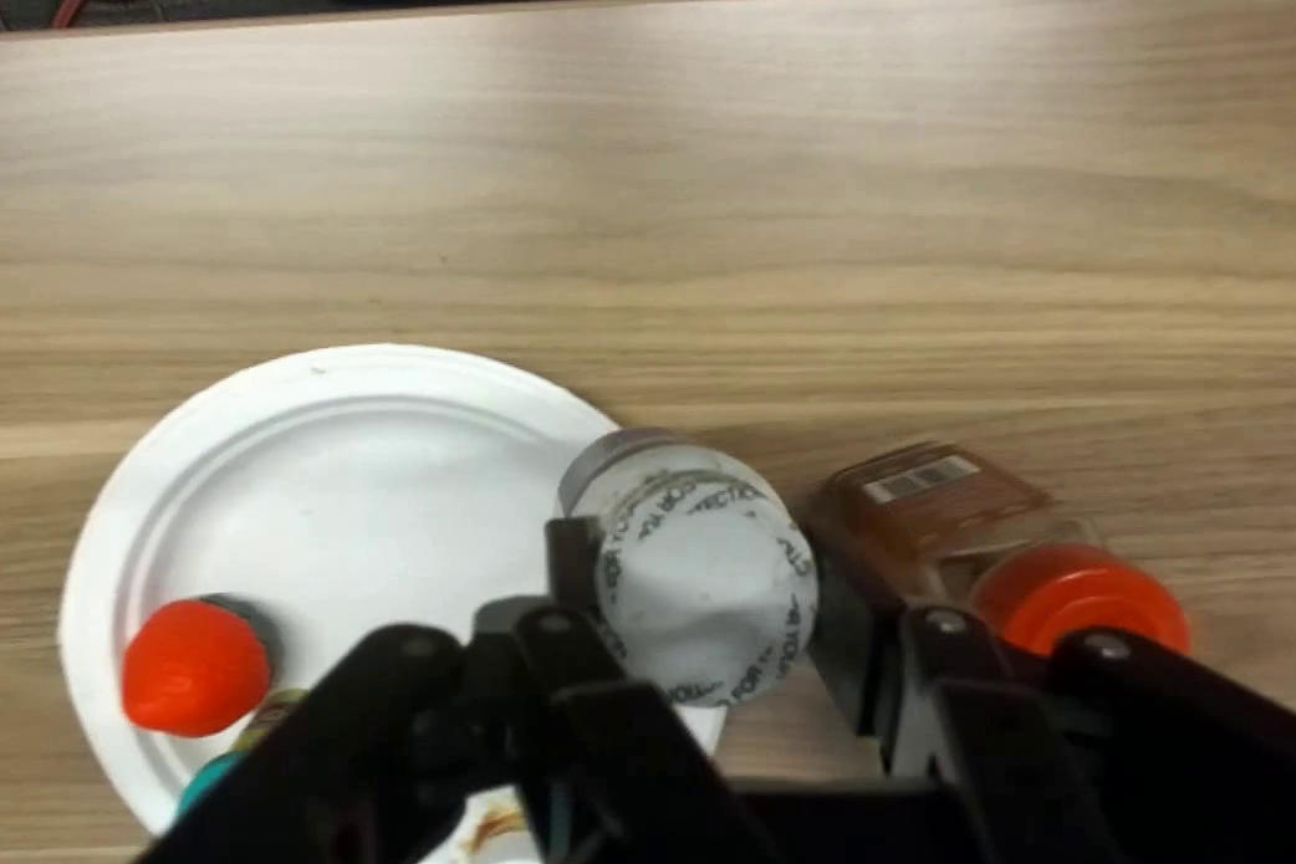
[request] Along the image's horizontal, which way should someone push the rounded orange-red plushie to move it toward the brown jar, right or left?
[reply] right
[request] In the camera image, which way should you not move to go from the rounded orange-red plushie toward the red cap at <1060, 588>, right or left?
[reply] left
